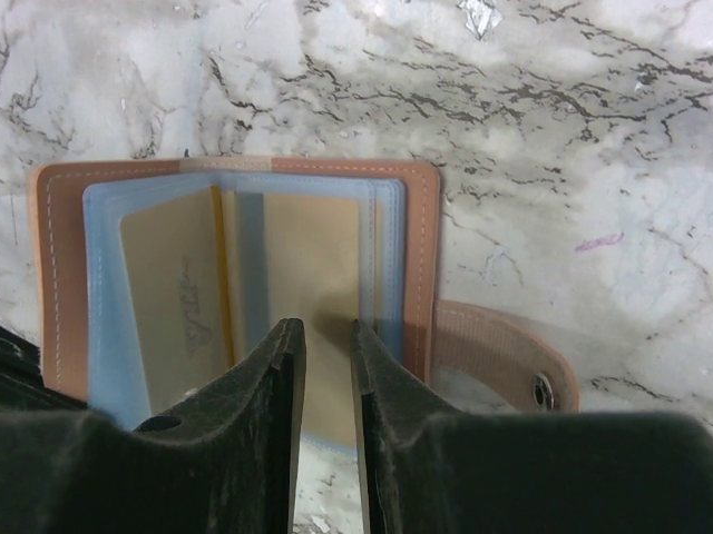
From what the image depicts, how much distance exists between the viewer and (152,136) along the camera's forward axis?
0.619 feet

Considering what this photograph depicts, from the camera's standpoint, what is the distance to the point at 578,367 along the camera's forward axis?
133 mm

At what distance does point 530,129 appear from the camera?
12.5 centimetres

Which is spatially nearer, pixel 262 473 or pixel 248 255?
pixel 262 473

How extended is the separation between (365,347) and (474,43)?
83 millimetres

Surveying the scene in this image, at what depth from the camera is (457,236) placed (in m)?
0.140

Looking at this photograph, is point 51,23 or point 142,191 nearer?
point 142,191

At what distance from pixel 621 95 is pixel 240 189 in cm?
10.9

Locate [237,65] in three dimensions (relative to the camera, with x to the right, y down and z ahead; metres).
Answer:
(-0.040, -0.068, 0.162)

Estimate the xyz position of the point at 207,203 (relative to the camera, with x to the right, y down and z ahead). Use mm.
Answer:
(-48, -20, 153)

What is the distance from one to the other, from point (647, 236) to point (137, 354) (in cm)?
13.4

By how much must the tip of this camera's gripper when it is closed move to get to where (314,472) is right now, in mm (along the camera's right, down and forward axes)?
(-7, 62, 42)

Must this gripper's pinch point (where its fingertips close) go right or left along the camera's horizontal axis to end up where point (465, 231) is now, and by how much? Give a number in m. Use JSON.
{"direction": "right", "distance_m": 0.040}

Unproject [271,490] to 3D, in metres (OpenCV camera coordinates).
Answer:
(-0.016, 0.041, 0.087)

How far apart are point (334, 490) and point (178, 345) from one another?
3.50 inches

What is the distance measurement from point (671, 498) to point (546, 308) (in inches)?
4.26

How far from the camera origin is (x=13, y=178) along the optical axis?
9.61 inches

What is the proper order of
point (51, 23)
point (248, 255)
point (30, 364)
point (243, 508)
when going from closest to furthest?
point (243, 508) < point (30, 364) < point (248, 255) < point (51, 23)

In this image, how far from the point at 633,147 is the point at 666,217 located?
0.018 meters

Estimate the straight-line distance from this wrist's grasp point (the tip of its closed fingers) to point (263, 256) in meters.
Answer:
0.033

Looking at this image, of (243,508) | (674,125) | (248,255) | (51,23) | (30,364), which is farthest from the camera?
(51,23)

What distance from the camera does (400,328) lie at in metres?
0.150

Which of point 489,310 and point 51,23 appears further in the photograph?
point 51,23

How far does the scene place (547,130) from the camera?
0.403 ft

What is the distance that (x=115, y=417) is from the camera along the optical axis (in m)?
0.129

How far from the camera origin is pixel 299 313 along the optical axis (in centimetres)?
16.0

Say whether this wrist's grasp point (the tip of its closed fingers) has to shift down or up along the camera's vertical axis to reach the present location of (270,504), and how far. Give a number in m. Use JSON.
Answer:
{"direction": "down", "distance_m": 0.023}
